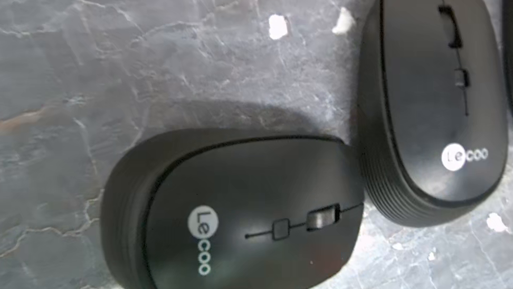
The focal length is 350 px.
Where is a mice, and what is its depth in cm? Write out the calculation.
Location: (431, 100)
Opposite edges: (355, 98), (506, 98)
Size in the image = 506 - 355 = 151 px
True size: about 5.8 cm
Depth = focal length * true size / size in the image = 350 * 5.8 / 151 = 13.4 cm
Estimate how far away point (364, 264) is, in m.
0.158
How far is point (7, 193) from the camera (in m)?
0.121
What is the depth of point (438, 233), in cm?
16.7
